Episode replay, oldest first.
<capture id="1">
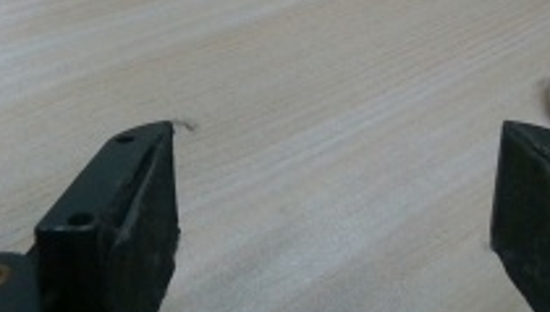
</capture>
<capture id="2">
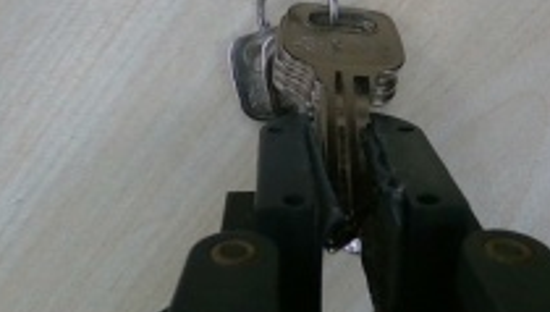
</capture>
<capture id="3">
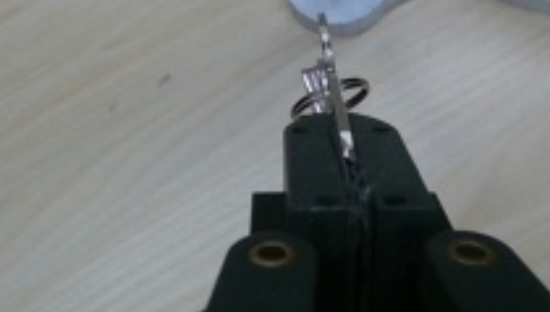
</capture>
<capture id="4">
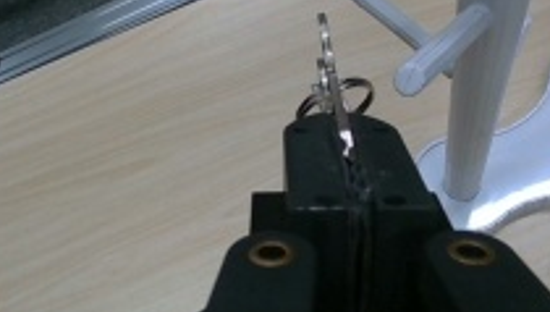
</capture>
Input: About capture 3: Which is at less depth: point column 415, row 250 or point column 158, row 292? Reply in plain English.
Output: Point column 415, row 250 is nearer.
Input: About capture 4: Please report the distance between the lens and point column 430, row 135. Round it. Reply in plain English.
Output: Around 14 in.
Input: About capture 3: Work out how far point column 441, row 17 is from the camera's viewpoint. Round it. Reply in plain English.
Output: Roughly 12 in from the viewpoint.
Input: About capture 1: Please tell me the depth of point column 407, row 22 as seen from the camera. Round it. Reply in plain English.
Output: I'd say 8 in.
